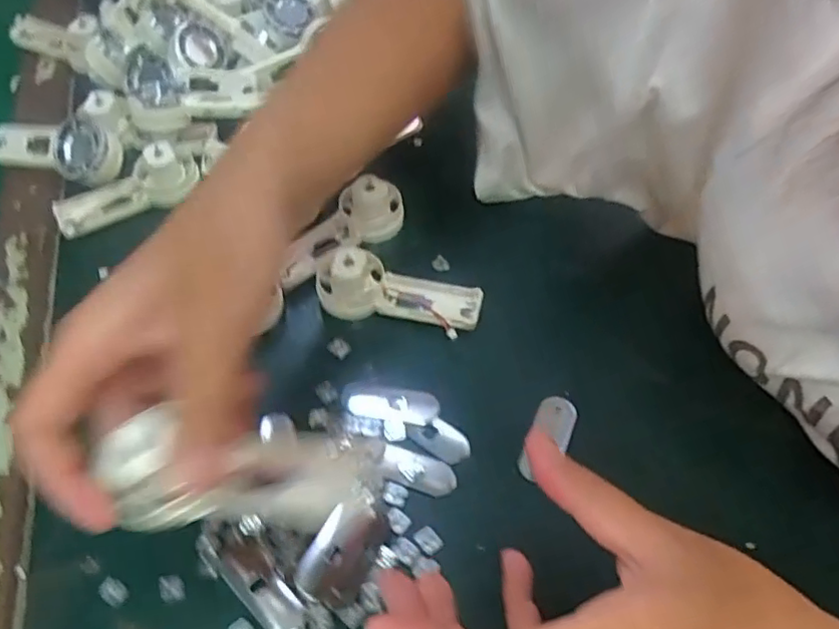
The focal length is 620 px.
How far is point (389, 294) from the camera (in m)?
0.333
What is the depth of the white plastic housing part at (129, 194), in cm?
39.5
